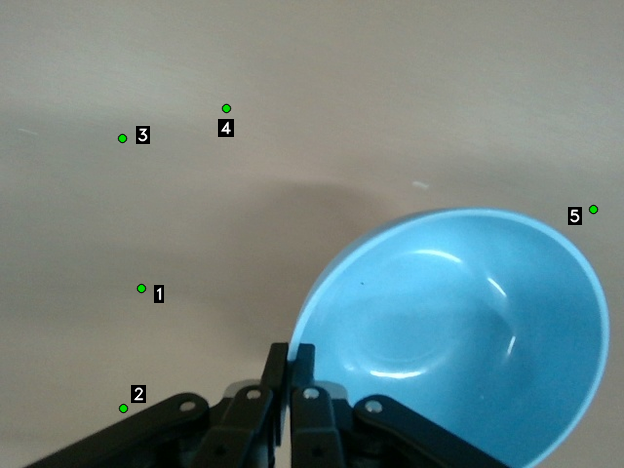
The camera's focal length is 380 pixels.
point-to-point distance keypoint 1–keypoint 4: 13.8 centimetres
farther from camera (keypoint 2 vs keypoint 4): keypoint 2
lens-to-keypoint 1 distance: 26.6 centimetres
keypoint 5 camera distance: 25.2 centimetres
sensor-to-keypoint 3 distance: 24.0 centimetres
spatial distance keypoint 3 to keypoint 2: 20.5 centimetres
